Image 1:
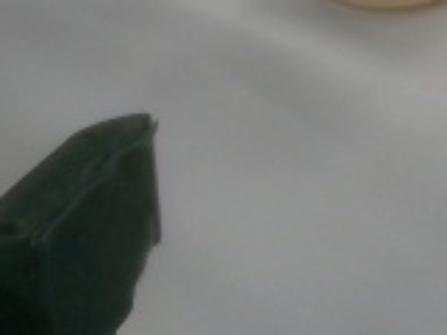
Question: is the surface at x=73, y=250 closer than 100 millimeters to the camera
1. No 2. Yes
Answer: 2

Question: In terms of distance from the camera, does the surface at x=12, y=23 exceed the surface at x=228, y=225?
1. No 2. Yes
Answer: 2

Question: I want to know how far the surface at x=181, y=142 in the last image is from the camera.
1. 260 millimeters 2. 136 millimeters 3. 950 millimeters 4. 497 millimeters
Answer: 1

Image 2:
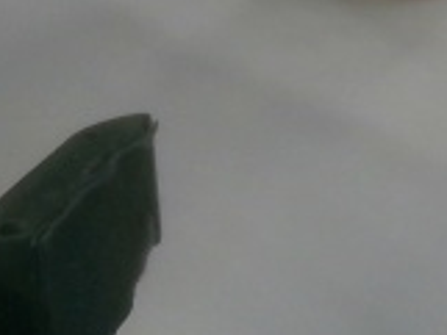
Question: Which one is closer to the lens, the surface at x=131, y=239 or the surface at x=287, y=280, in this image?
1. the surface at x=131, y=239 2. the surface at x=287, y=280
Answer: 1

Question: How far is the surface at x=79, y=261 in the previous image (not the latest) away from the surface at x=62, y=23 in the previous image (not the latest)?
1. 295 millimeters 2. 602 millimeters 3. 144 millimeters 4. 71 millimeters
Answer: 1

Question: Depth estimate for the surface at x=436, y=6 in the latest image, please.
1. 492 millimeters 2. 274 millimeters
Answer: 2

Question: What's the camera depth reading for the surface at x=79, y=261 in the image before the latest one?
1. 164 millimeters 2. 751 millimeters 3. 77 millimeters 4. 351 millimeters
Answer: 3

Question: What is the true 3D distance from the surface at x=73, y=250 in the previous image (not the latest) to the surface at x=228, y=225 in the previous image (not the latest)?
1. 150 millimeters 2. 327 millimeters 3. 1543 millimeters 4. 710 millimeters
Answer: 1

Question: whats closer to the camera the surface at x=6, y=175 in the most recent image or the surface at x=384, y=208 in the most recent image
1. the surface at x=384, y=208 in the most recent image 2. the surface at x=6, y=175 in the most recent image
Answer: 1

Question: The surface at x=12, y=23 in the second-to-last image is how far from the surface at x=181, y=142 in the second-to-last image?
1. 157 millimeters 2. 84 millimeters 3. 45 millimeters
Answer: 1

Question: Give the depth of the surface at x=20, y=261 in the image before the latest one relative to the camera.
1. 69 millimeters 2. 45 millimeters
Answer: 1

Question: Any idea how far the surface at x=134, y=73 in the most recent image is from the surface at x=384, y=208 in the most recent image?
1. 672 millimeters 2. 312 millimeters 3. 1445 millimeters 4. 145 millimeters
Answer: 4

